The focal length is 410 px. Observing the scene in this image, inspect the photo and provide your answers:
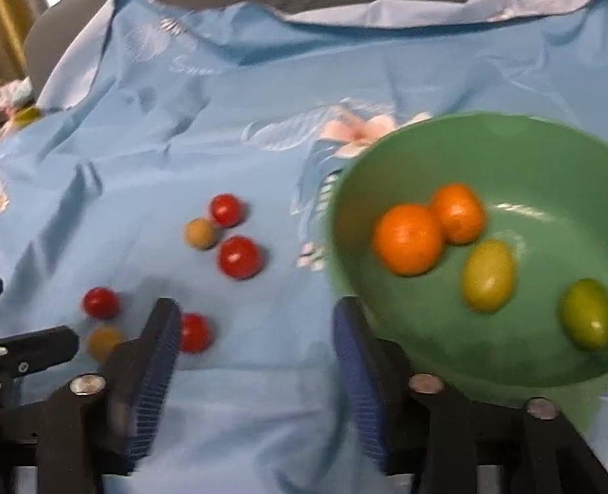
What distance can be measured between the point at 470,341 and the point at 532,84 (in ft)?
1.15

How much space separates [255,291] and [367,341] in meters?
0.19

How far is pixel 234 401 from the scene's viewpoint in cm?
21.0

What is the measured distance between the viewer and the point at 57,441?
56mm

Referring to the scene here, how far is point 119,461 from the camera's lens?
0.204 feet

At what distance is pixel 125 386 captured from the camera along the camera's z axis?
0.249 feet

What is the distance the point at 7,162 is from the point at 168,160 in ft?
0.97

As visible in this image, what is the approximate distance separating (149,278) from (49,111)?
57.9 centimetres

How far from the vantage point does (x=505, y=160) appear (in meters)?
0.26

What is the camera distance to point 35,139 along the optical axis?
522mm

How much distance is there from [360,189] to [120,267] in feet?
0.69

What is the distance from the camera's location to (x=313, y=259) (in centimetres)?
25.2

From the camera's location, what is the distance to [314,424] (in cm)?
18.2

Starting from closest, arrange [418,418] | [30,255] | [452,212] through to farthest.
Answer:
1. [418,418]
2. [452,212]
3. [30,255]

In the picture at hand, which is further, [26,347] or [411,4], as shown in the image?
[411,4]

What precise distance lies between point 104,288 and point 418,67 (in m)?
0.44

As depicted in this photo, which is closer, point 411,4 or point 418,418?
point 418,418

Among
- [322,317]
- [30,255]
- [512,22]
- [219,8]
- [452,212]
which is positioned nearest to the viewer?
[322,317]

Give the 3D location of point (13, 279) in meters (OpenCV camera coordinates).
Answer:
(-0.248, 0.035, 0.286)

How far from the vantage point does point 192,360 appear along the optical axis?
0.24 meters

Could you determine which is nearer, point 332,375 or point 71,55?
point 332,375

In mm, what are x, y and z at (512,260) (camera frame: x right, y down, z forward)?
(126, 11, 223)

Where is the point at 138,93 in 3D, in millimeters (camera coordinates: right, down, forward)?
(-241, -223, 530)
